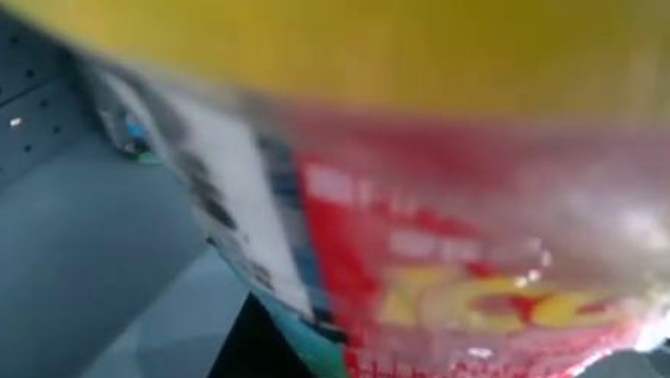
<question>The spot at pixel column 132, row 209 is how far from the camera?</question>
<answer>~13.1in.</answer>
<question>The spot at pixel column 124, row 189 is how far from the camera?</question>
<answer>~13.6in.</answer>
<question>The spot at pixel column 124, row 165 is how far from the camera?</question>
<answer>~14.3in.</answer>
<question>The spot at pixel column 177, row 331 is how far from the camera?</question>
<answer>~11.0in.</answer>
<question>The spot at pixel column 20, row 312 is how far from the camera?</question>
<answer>~10.9in.</answer>
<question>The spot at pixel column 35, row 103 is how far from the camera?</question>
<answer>~14.0in.</answer>
